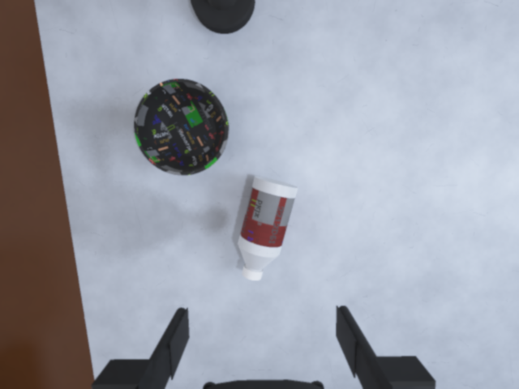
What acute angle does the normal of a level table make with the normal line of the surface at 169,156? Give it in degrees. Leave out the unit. 58
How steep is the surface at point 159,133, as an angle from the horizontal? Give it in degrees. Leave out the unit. 54
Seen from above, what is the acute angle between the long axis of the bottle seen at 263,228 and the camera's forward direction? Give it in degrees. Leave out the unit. 10
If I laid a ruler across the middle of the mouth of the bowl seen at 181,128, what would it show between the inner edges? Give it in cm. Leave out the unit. 12
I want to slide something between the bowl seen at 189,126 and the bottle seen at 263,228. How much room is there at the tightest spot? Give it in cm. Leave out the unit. 6
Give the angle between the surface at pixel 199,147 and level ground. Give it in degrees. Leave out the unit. 0
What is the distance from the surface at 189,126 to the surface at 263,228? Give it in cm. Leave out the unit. 19
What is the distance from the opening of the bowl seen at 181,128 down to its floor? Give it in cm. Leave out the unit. 5
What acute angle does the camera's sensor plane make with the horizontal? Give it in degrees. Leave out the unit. 8
